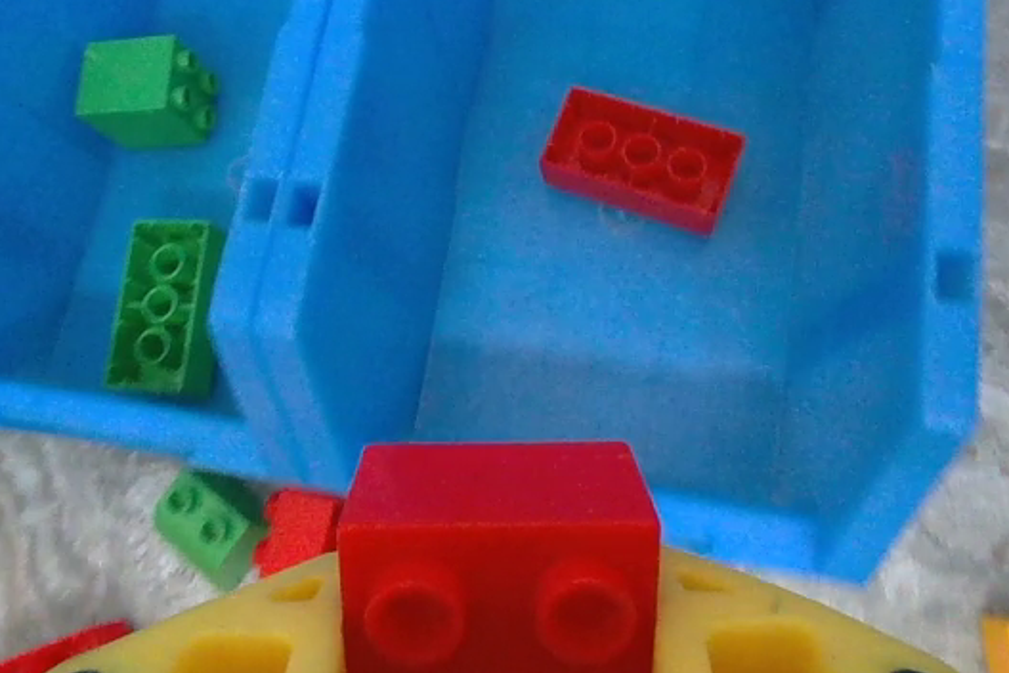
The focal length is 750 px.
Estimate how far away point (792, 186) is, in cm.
26.9
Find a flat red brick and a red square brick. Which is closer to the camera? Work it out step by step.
Flat red brick: at (643, 159), depth ≈ 26.3 cm
Red square brick: at (499, 586), depth ≈ 7.1 cm
Comparison: 7.1 < 26.3
Closer: red square brick
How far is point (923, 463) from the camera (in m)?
0.152
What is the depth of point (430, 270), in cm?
26.6
